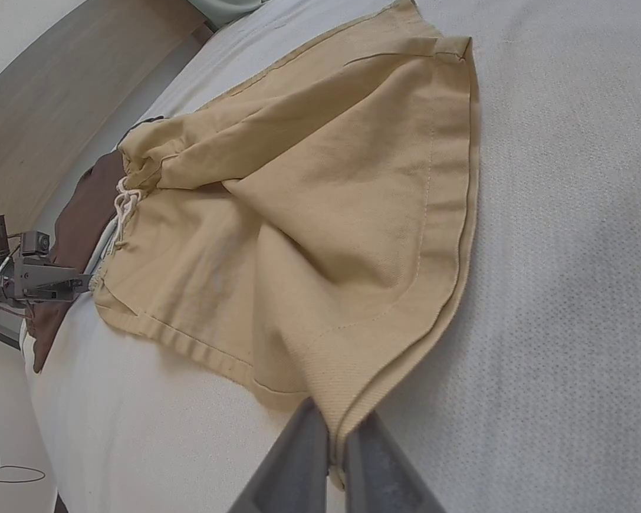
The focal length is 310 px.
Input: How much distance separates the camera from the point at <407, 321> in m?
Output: ~0.106m
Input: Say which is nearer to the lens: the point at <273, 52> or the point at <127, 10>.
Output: the point at <273, 52>
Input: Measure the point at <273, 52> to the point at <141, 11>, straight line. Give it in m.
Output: ~1.007m
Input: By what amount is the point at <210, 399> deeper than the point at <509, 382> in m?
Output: ~0.070m
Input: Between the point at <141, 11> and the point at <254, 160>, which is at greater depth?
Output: the point at <141, 11>
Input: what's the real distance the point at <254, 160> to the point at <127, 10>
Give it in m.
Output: ~1.300m
